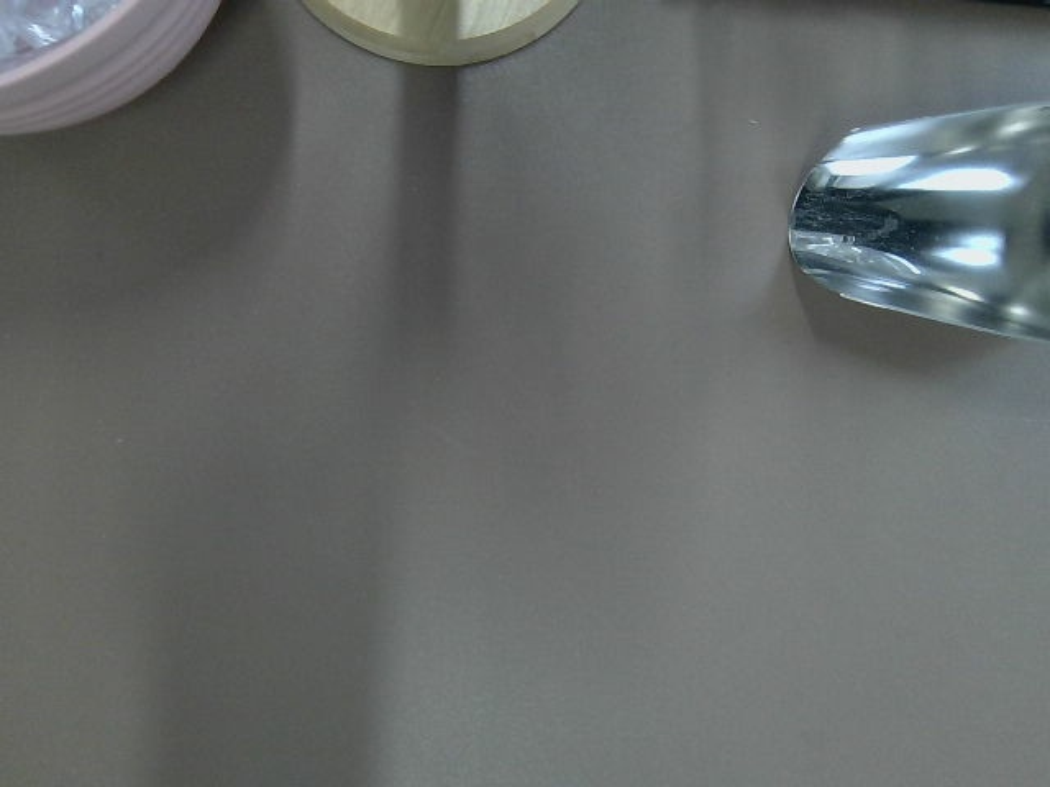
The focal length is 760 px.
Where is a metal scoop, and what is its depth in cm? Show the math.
Location: (935, 230)
Endpoints: (919, 118), (919, 315)
Apparent size = 315 − 118 = 197 px
Real size ≈ 8.0 cm
Distance = focal length × real size / apparent size = 760 × 8.0 / 197 = 30.9 cm
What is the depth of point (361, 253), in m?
0.314
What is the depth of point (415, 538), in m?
0.308
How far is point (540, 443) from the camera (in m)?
0.313
